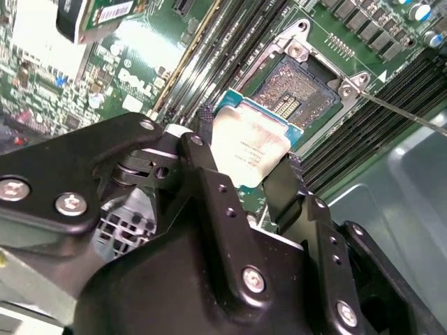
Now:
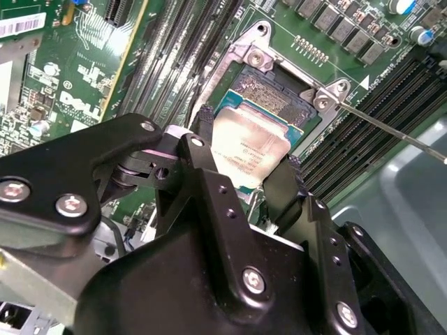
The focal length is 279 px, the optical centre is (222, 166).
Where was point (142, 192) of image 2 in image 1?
hidden
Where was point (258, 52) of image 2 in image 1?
[298, 45]
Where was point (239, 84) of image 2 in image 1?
[278, 72]
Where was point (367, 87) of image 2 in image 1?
[384, 80]
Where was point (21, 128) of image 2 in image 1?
[78, 99]
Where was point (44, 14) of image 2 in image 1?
[132, 2]
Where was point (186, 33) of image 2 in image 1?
[238, 25]
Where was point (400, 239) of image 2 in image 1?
[403, 208]
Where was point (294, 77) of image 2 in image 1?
[324, 68]
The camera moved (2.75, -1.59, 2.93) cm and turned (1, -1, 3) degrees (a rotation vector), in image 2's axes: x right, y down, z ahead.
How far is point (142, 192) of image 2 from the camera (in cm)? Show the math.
Match in image 1: hidden, so can't triangulate
Estimated depth ≈ 21.7 cm
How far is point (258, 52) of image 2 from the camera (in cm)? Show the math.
Match in image 1: (298, 45)
Lens distortion: small
With the camera's turn undone = (298, 45) rotated by (-1, 1, -3) degrees = (296, 46)
Parallax in x = 296 − 258 = 38 px
Pixels from centre = 296 − 222 = 74 px
Depth = (focal length × move right − pixels from centre × move ahead) / parallax = (279 × 2.75 − 74 × 2.93) / 38 = (767.25 − 216.82) / 38 = 550.43 / 38 = 14.5 cm
